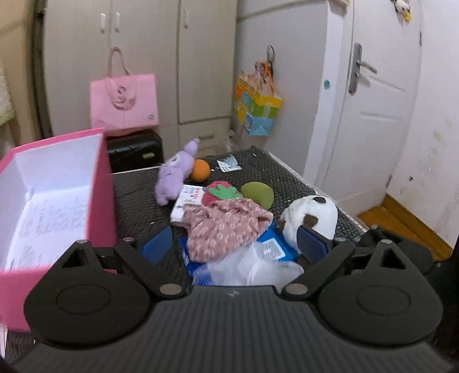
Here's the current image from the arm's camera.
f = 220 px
If air were blown at the open pink box near x=57, y=195 from the outside inward toward the photo's middle, which way would the open pink box near x=57, y=195 be pushed, right or left?
Options: left | right
-> right
Cutting the print down the middle and keeping only the left piece, would you still have most of the pink tote bag near x=124, y=102?
Options: yes | no
-> yes
If I poke the open pink box near x=57, y=195 on its left side, will it slide toward the centre of the photo?
Options: yes | no
-> yes
If a portrait-mode effect kept the foreground crisp and blurred the background, which of the orange ball or the white plush near x=312, y=217 would end up sharper?
Options: the orange ball | the white plush
-> the white plush
